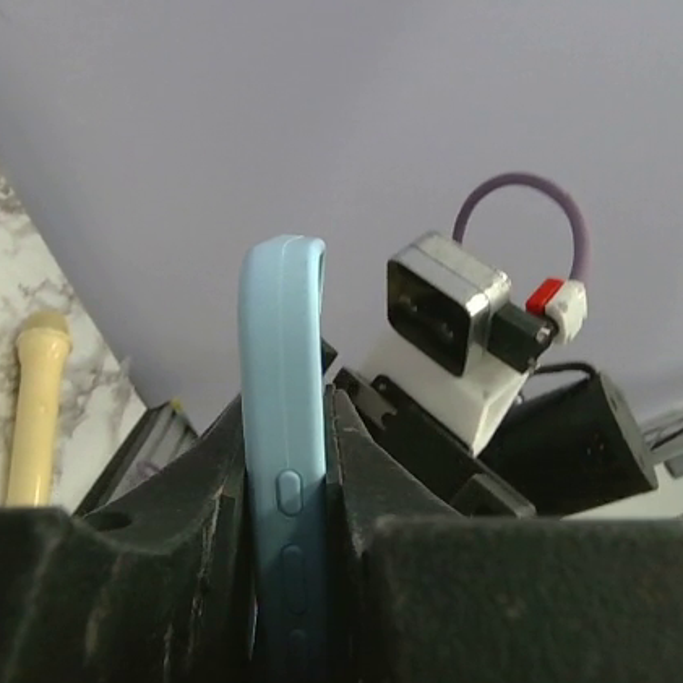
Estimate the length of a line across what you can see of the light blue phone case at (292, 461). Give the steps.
True span ≈ 1.2 cm
Endpoints: (246, 462), (324, 461)
Span in pixels = sqrt((324 - 246)^2 + (462 - 461)^2) = 78 px
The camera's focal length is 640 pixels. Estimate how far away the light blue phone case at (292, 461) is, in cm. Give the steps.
Distance from the camera = focal length * true span / span in pixels = 640 * 1.2 / 78 = 9.8 cm
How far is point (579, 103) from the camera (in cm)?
67.4
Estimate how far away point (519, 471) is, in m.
0.279
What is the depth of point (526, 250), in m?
0.742
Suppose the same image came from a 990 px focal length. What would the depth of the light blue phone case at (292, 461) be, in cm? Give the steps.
Distance from the camera = focal length * true span / span in pixels = 990 * 1.2 / 78 = 15.2 cm
